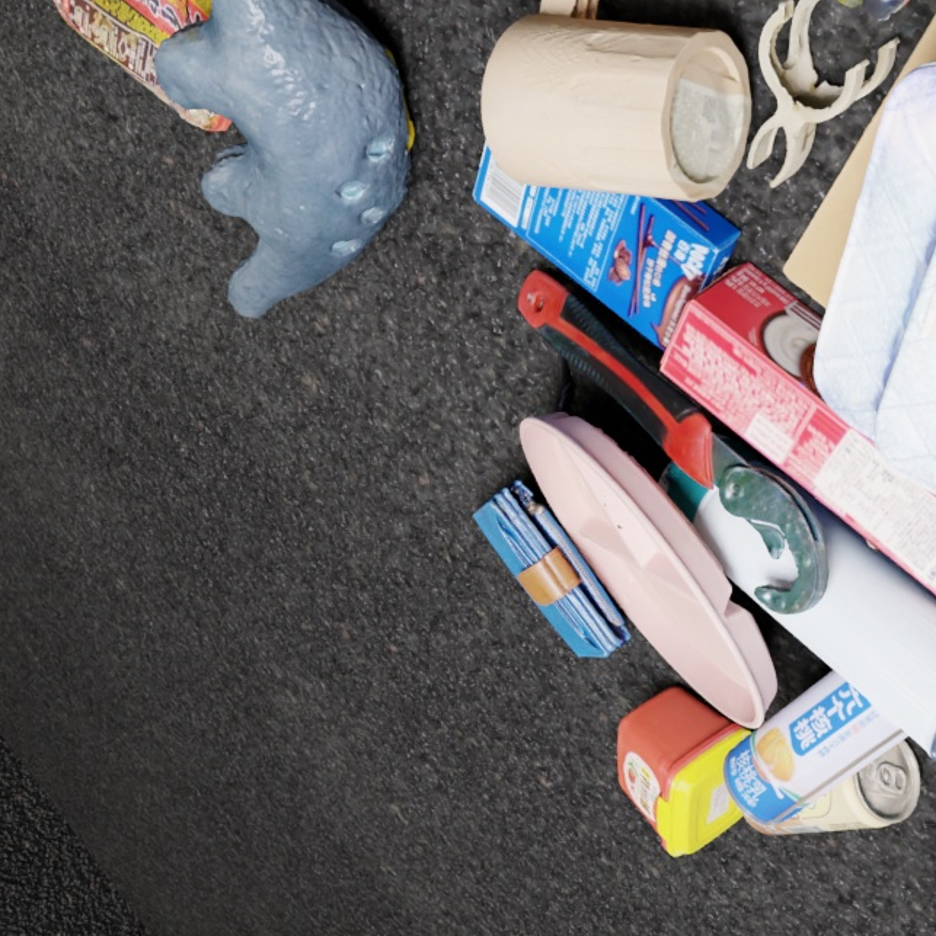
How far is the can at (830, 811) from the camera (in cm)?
84.2
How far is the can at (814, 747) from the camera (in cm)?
76.9
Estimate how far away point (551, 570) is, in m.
0.903
